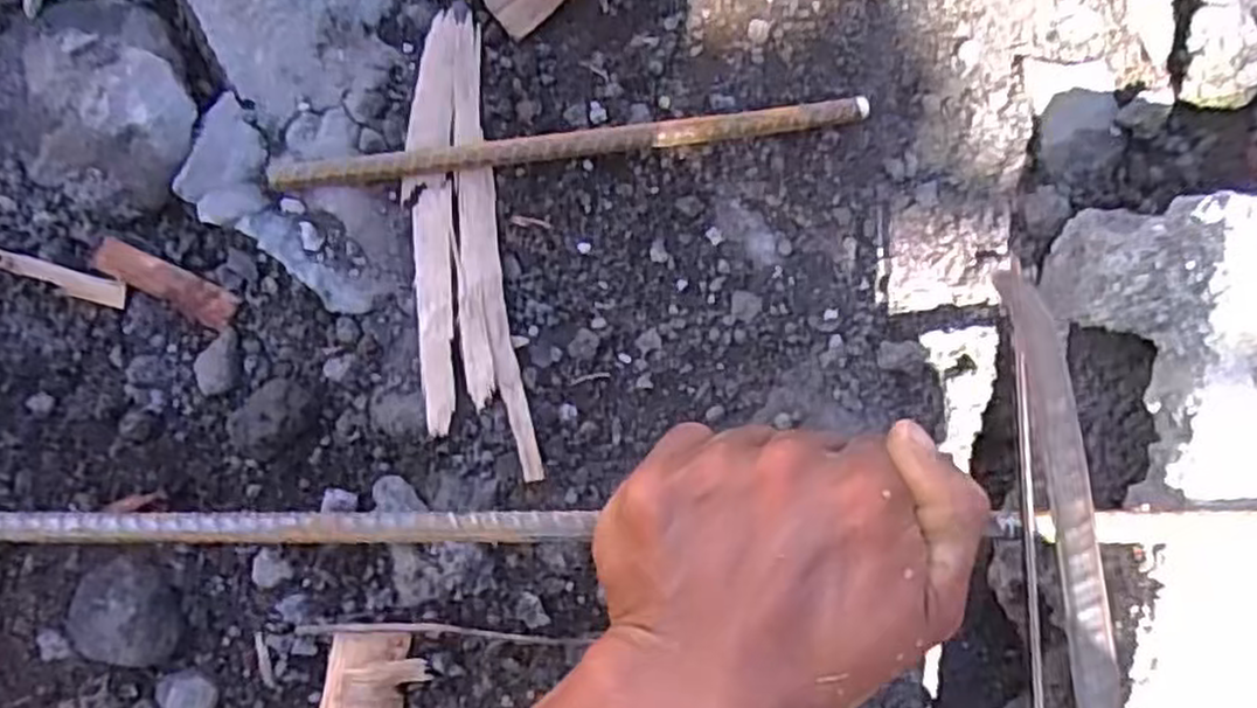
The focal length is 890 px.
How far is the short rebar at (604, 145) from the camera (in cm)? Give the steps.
Opposite edges: (266, 179), (870, 111)
Actual size ≈ 25.3 cm
Apparent size = sqrt((870 - 266)^2 + (179 - 111)^2) = 608 px
Depth = focal length * actual size / apparent size = 890 * 25.3 / 608 = 37.0 cm
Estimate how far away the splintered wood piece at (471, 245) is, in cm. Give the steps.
Opposite edges: (453, 8), (522, 475)
Actual size ≈ 19.6 cm
Apparent size = sqrt((522 - 453)^2 + (475 - 8)^2) = 472 px
Depth = focal length * actual size / apparent size = 890 * 19.6 / 472 = 37.0 cm
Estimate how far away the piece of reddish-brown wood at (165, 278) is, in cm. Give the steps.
Opposite edges: (96, 249), (232, 317)
Actual size ≈ 6.3 cm
Apparent size = sqrt((232 - 96)^2 + (317 - 249)^2) = 152 px
Depth = focal length * actual size / apparent size = 890 * 6.3 / 152 = 36.9 cm
